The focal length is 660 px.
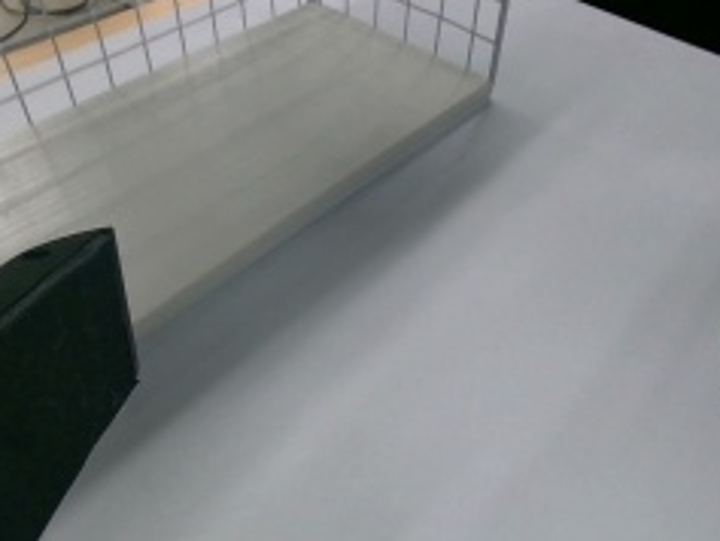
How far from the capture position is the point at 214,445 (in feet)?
0.809

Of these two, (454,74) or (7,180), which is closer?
(7,180)

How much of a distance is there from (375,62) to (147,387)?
0.252m

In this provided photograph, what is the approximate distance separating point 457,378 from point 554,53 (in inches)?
11.47

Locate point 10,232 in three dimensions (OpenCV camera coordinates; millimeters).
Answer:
(-156, -17, 301)

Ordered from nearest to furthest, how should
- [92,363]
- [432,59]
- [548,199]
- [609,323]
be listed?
[92,363] < [609,323] < [548,199] < [432,59]

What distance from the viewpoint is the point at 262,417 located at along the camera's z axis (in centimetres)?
25.5

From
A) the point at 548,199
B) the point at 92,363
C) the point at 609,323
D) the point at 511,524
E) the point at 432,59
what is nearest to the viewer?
the point at 92,363

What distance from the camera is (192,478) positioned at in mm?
237

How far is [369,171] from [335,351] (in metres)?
0.110

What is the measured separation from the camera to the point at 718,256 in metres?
0.324

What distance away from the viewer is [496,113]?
40.5cm

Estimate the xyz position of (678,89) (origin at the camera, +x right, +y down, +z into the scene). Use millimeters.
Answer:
(214, -121, 433)

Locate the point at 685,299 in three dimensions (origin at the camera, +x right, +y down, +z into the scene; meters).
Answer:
(0.153, 0.014, 0.304)

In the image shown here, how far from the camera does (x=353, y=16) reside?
45.5cm

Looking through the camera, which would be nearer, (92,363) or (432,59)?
(92,363)

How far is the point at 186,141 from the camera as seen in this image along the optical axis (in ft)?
1.152

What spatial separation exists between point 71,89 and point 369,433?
0.921ft

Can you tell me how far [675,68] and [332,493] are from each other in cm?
38.7

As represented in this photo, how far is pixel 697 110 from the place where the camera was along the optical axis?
0.417m

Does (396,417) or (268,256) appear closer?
(396,417)

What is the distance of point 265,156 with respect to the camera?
1.133 ft

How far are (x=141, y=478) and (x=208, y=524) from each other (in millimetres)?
31
